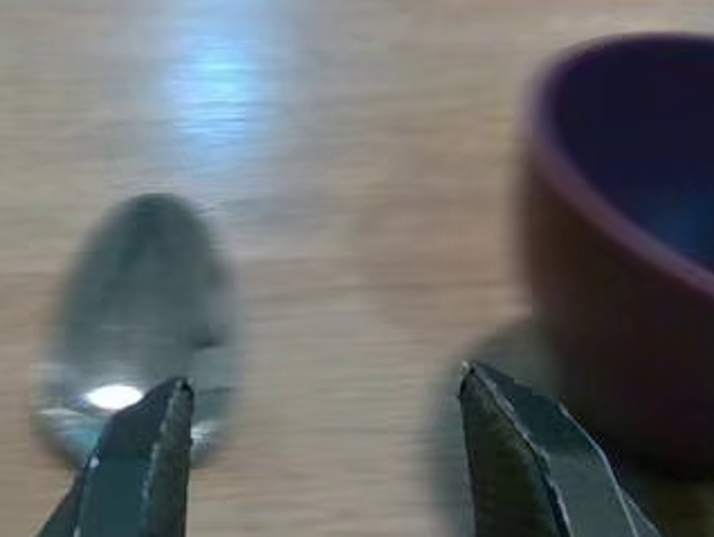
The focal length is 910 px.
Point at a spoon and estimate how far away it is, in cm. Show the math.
Position in the image: (138, 329)
Edge pixels: (48, 330), (234, 330)
Size in the image = 234 - 48 = 186 px
Physical size ≈ 3.8 cm
Depth = focal length · physical size / size in the image = 910 · 3.8 / 186 = 18.6 cm
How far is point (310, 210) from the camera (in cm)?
24.5
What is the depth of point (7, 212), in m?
0.24
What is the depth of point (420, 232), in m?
0.24
